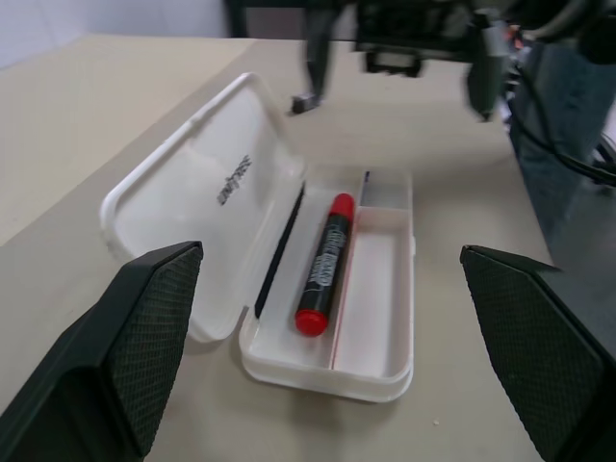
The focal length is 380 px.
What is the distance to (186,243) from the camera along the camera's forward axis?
0.331ft

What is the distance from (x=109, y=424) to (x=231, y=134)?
0.679 feet

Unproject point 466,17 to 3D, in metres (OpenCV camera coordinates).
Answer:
(0.089, -0.119, 0.208)

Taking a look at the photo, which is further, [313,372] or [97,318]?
[313,372]

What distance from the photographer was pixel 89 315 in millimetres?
64

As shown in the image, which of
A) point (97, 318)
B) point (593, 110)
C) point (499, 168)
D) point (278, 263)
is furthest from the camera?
point (593, 110)

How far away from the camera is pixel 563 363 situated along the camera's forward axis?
0.06 metres

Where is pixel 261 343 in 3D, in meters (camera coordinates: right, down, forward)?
(-0.025, 0.061, 0.208)

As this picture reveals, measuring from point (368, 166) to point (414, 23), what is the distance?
12.8cm

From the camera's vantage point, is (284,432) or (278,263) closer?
(284,432)

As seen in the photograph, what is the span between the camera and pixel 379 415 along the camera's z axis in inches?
7.09

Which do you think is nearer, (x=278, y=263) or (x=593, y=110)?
(x=278, y=263)

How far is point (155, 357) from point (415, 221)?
245 mm

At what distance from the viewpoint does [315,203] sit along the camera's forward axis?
30.3cm

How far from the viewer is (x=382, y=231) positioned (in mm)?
273

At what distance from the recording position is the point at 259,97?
11.32 inches

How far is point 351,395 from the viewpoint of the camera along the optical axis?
178mm

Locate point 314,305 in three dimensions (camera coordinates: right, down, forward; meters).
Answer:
(0.004, 0.040, 0.205)

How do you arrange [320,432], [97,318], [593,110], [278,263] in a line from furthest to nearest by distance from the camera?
1. [593,110]
2. [278,263]
3. [320,432]
4. [97,318]

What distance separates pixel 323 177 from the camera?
1.059 feet

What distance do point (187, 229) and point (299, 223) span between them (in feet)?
0.36

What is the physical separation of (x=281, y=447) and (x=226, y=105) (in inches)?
7.86

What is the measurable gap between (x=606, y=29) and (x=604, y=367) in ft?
1.05
